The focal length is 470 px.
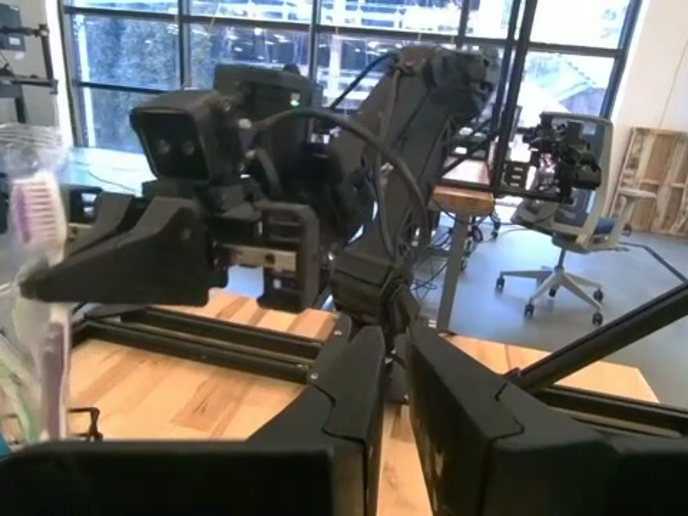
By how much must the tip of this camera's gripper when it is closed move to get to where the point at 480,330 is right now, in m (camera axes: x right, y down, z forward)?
(0.715, 0.365, 2.337)

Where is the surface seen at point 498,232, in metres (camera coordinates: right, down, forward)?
(1.288, -0.209, 3.850)

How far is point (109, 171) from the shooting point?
4423mm

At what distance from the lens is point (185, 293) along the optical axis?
0.252 meters

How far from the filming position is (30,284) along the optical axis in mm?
194

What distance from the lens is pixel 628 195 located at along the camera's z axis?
2.453 metres

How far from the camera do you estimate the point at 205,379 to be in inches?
21.18

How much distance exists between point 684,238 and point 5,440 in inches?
193.58

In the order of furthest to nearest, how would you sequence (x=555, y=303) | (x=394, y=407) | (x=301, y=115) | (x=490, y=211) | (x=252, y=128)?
1. (x=555, y=303)
2. (x=490, y=211)
3. (x=394, y=407)
4. (x=301, y=115)
5. (x=252, y=128)

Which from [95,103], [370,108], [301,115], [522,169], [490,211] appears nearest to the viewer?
[301,115]

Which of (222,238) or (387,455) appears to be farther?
(387,455)

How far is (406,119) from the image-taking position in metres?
0.447

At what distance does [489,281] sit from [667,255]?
1.823m

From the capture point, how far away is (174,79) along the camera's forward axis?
4.666 m

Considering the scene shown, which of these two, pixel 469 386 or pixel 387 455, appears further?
pixel 387 455

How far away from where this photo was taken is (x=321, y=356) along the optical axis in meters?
0.558

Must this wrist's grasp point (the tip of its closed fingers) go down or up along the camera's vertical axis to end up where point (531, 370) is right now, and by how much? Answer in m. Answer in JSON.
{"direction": "down", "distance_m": 0.100}

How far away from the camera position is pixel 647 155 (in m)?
3.875

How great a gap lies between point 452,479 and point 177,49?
5230mm

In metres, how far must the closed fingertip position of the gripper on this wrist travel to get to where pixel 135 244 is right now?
0.166

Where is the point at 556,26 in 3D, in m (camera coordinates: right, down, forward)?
(1.785, -1.942, 3.837)

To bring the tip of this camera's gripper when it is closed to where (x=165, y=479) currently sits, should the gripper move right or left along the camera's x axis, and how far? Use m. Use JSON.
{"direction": "left", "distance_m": 0.026}

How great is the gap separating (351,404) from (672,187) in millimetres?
4796

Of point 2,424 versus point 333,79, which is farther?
point 333,79

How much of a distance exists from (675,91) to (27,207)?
4690mm

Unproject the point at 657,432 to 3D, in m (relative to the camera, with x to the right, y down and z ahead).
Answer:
(0.336, 0.187, 0.483)

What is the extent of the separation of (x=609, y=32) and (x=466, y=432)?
4662mm
